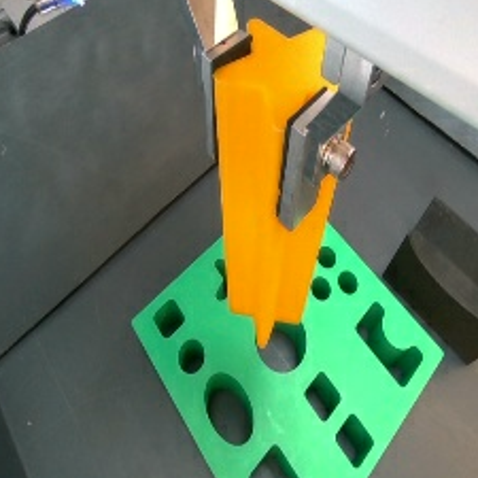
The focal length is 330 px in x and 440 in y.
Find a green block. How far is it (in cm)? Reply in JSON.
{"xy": [364, 362], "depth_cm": 33.0}
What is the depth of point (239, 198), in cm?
15.5
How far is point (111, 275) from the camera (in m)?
0.423
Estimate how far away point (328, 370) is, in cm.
32.6
